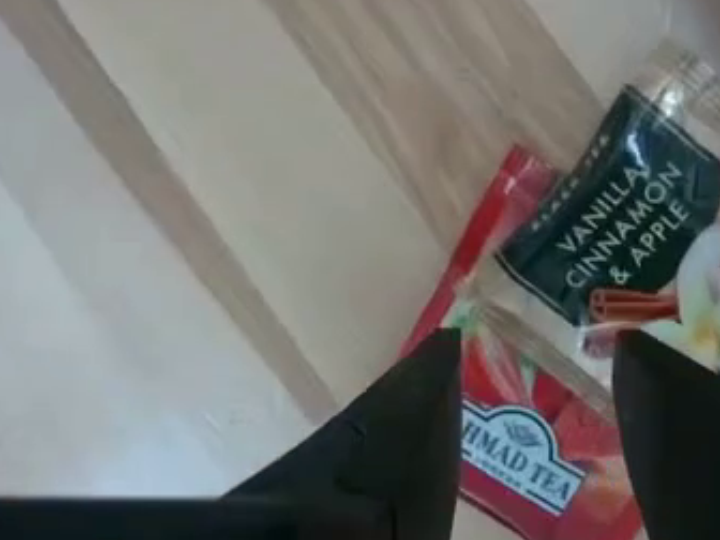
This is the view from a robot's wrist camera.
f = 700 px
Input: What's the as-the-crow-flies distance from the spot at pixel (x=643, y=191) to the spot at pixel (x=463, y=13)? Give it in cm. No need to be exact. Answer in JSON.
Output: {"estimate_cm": 5}
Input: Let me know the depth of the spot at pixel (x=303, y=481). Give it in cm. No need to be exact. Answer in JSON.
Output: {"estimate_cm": 6}
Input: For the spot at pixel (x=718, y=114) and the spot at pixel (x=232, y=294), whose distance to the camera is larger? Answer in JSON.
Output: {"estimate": "spot at pixel (x=232, y=294)"}
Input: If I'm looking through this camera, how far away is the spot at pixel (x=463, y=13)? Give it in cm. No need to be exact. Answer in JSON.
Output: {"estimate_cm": 14}
